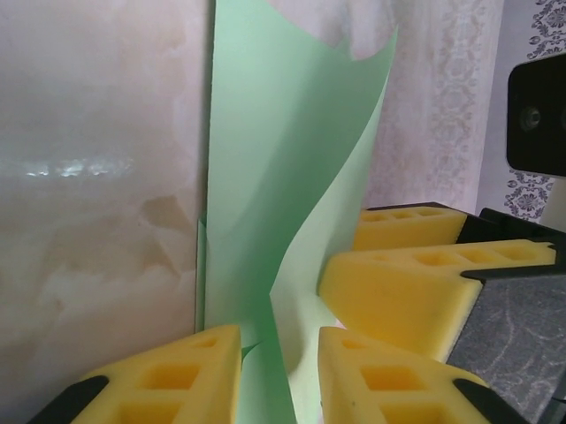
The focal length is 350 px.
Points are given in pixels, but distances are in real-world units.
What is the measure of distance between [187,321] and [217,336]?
0.040 feet

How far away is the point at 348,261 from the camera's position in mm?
99

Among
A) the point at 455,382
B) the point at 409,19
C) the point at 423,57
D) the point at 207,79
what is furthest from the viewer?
the point at 423,57

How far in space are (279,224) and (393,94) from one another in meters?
0.12

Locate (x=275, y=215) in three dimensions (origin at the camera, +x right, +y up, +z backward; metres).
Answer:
(-0.001, 0.000, -0.101)

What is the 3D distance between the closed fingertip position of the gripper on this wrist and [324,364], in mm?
15

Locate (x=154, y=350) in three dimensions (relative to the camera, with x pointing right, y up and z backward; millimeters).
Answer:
(-27, -29, -75)

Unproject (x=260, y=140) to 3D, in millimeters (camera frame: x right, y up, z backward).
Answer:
(-5, 21, -99)

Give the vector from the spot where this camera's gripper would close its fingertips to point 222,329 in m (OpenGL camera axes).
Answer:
(-0.014, 0.006, 0.008)

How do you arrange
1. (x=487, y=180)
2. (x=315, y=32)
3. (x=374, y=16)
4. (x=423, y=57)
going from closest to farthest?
(x=315, y=32) → (x=374, y=16) → (x=423, y=57) → (x=487, y=180)

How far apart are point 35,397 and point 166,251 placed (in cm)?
3.6

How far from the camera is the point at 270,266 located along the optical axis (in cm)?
10.7

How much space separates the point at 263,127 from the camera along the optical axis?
0.10 metres

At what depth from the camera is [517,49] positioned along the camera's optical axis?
57.9 cm

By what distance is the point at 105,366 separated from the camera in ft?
0.24

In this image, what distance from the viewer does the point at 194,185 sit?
8.5cm

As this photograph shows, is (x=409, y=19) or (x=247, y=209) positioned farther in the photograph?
(x=409, y=19)

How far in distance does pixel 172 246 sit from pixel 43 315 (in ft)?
0.10

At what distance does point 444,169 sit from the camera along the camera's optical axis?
0.33 metres

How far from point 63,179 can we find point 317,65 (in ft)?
0.30

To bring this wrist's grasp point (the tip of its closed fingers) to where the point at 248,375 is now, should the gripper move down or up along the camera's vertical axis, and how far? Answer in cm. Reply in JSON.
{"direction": "down", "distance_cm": 1.8}

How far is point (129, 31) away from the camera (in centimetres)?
6.7

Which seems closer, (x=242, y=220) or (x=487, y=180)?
(x=242, y=220)

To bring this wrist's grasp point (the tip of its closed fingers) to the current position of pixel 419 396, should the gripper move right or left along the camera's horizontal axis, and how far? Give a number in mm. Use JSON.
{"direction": "right", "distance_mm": 23}

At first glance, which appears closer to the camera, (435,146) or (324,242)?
(324,242)

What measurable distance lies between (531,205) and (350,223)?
2.141ft

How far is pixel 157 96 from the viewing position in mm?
74
